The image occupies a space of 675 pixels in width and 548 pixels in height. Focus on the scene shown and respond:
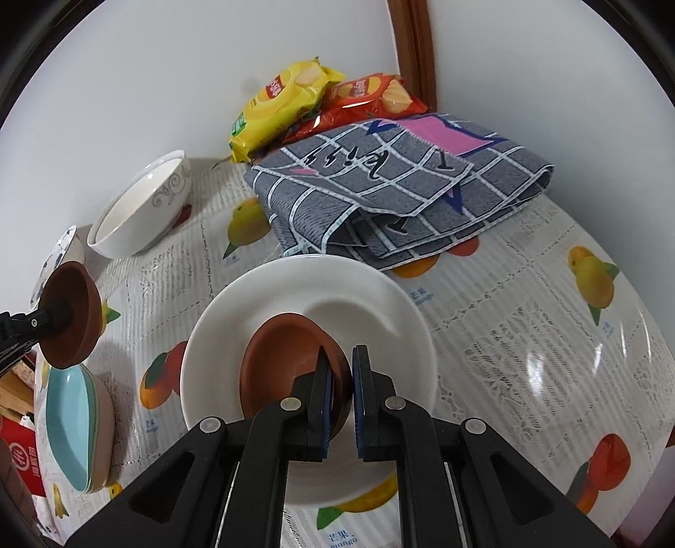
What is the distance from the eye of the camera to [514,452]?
50 mm

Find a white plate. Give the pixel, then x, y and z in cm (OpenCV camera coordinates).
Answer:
[379,304], at (1.8, 0.8, 12.7)

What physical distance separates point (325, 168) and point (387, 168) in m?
0.058

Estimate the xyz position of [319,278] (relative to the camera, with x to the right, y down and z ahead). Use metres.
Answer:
(-0.012, -0.005, 0.140)

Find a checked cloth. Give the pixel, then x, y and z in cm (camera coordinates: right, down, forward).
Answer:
(400, 190), at (4.8, -8.0, 20.1)

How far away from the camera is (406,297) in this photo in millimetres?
114

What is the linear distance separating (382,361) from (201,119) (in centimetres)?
45.1

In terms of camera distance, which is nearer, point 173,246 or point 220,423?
point 220,423

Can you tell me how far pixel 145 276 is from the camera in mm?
249

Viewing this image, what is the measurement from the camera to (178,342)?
0.193 m

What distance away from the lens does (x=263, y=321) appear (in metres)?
0.145

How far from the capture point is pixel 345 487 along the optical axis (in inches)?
3.08

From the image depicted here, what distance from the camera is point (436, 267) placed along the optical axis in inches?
7.38

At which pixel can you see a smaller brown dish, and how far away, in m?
(282, 363), 0.134 m

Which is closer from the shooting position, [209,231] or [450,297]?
[450,297]

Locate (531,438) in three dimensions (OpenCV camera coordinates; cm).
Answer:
(11.7, 9.3, 10.9)

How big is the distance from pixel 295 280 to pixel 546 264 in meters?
0.202

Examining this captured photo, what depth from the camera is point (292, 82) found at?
254mm

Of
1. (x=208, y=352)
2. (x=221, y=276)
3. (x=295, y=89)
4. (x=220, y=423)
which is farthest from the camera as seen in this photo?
(x=295, y=89)

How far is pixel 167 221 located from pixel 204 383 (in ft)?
0.826
